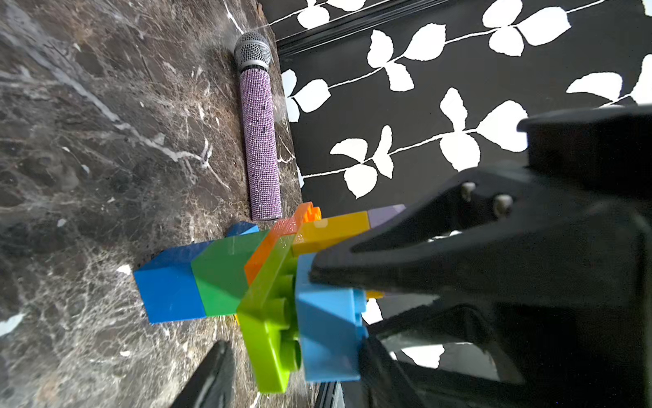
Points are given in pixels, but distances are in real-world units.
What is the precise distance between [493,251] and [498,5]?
818 mm

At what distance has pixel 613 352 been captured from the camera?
0.08m

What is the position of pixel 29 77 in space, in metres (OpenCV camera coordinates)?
(-0.135, -0.054, 0.107)

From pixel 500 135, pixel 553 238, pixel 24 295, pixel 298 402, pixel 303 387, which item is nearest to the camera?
pixel 553 238

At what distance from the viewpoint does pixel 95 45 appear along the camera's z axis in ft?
0.47

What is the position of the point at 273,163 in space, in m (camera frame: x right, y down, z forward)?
(-0.066, -0.047, 0.334)

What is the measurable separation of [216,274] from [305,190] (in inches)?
22.76

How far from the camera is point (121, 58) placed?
0.16 metres

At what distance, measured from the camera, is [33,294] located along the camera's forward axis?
3.91 inches

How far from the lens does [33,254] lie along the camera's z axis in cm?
10.1

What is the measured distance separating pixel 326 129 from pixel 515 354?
2.159 feet

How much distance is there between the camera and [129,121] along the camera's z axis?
16.1cm

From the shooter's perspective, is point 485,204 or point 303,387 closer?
point 485,204

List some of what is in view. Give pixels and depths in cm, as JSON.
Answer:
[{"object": "light-blue brick", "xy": [328, 334], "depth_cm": 9.4}, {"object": "green block", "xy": [229, 282], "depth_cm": 14.4}, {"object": "lime plate", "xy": [268, 337], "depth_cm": 9.1}]

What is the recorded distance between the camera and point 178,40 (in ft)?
0.76

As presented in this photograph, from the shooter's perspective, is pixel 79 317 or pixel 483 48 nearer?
pixel 79 317

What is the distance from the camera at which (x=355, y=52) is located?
0.71m

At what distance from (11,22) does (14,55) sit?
1.5 cm
